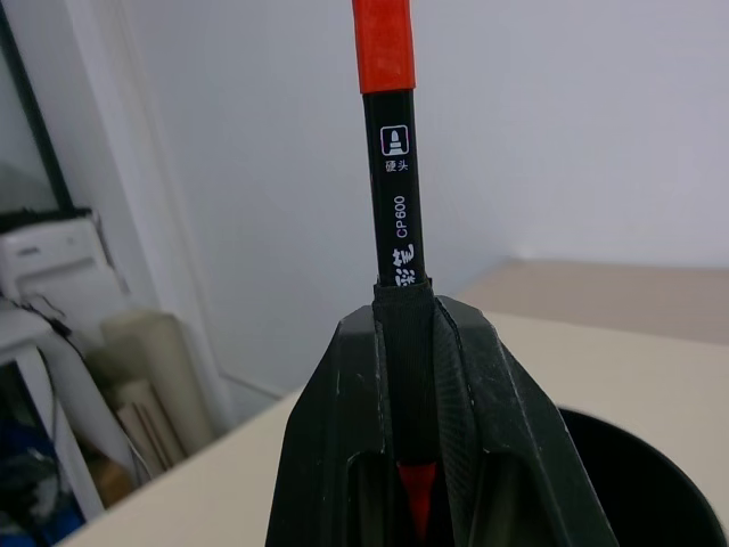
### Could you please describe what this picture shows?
A black gripper holds a slim black pen with a red end upright above a pale tabletop, with a white wall and some blurred objects in the background.

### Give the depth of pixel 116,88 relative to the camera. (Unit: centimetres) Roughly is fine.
approx. 109 cm

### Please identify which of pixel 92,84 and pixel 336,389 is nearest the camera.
pixel 336,389

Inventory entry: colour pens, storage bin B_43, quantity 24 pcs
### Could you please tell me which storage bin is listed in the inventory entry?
Storage bin B_43

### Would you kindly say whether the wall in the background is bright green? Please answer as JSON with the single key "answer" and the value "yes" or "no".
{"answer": "no"}

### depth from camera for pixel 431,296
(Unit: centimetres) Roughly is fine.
approx. 9 cm

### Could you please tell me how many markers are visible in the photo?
There is one marker visible.

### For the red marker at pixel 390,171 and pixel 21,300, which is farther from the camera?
pixel 21,300

